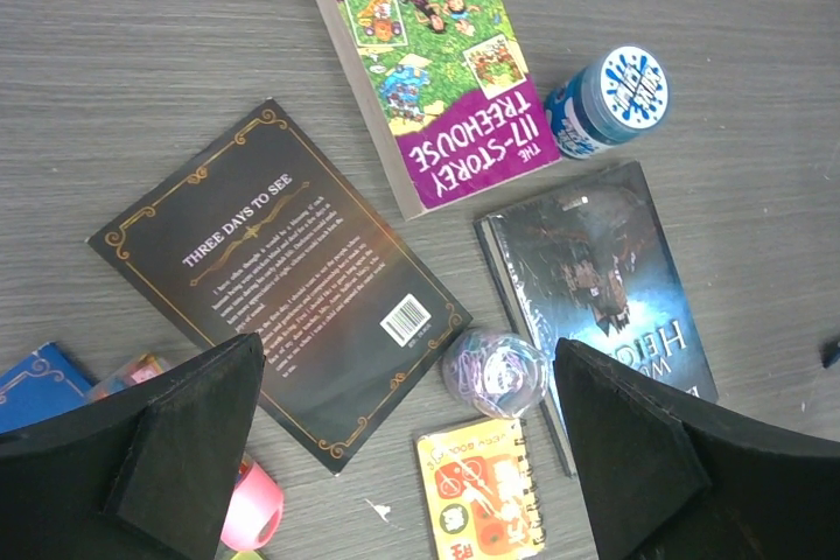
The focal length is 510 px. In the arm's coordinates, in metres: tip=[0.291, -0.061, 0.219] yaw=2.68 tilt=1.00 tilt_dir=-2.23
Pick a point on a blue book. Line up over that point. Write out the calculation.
Blue book: at (42, 387)
Where the gripper would land: (320, 335)
Offset right in the image ≈ -0.157 m
Offset up in the image ≈ -0.030 m
Image right, in the arm's axes = (cos(yaw), sin(yaw)) = (cos(2.68), sin(2.68)) = (-0.895, 0.445)
Image up, in the arm's axes = (-sin(yaw), cos(yaw)) = (-0.445, -0.895)
Move = offset right × image right + offset up × image up = -0.157 × (-0.895, 0.445) + (-0.030) × (-0.445, -0.895) = (0.154, -0.043) m
Target = tip + move = (0.291, -0.061) + (0.154, -0.043) = (0.445, -0.104) m
Distance to move = √(0.154² + (-0.043)²) = 0.160 m
Lined up before moving (within 0.02 m)? 0.160 ≥ 0.02, so no
